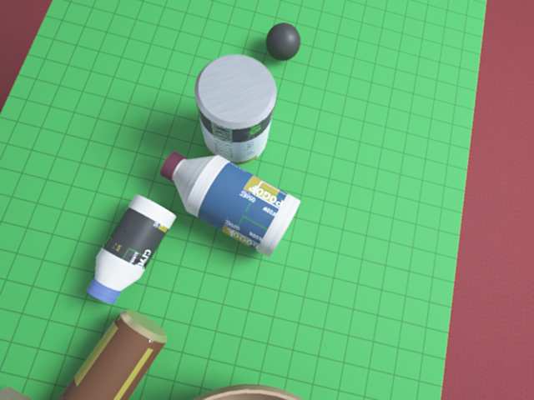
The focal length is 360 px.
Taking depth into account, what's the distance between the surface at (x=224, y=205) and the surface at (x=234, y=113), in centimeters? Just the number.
8.6
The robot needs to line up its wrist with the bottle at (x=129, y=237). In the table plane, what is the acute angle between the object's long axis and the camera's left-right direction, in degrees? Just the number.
63
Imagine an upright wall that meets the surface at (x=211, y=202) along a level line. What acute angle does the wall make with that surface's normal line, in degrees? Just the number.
31
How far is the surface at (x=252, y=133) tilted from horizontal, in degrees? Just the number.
90
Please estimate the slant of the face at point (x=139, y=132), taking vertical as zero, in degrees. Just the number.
90
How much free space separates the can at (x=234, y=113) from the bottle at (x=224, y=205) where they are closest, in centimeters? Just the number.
0.5
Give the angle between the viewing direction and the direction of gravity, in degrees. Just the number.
13
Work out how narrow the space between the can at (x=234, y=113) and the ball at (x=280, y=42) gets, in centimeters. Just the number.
6.9
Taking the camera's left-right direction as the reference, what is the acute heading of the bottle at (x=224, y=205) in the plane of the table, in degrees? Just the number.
29
